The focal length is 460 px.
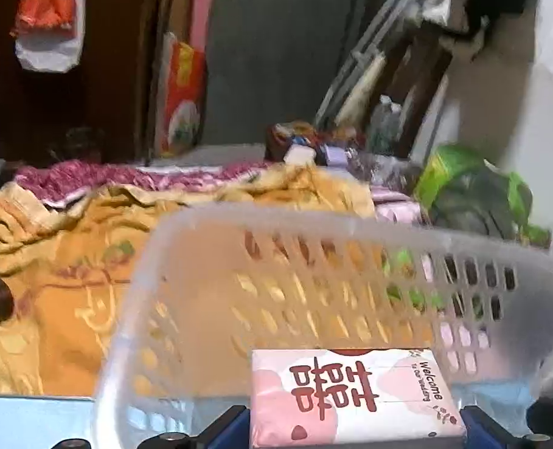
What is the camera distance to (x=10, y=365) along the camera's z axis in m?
0.60

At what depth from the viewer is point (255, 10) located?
2.27 metres

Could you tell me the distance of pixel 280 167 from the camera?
115.2 cm

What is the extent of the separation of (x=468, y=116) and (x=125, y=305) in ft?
4.30

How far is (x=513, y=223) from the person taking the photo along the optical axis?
26.70 inches

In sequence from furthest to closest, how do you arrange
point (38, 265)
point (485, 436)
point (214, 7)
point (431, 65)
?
point (214, 7) → point (431, 65) → point (38, 265) → point (485, 436)

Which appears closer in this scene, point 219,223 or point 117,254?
point 219,223

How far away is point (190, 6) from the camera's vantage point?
87.85 inches

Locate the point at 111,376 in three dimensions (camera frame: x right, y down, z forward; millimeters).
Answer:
(-59, 50, 145)

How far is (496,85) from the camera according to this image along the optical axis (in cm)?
112.9

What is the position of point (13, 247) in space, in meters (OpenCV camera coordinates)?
(-0.565, 0.021, 0.853)

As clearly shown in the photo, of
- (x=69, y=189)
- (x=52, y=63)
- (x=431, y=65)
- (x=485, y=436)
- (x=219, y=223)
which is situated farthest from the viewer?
(x=52, y=63)

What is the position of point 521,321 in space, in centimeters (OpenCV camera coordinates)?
(17.5, 6.5, 28.6)

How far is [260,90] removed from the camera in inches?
98.64

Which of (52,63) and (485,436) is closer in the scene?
(485,436)

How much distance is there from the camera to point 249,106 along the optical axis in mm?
2535

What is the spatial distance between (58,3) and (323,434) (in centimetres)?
218.6

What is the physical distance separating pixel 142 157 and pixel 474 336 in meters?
2.25

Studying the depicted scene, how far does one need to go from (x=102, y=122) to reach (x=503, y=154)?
1.80 meters

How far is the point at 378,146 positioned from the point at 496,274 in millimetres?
1288

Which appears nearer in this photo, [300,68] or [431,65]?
[431,65]

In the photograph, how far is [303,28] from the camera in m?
2.38

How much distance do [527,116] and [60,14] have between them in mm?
1895
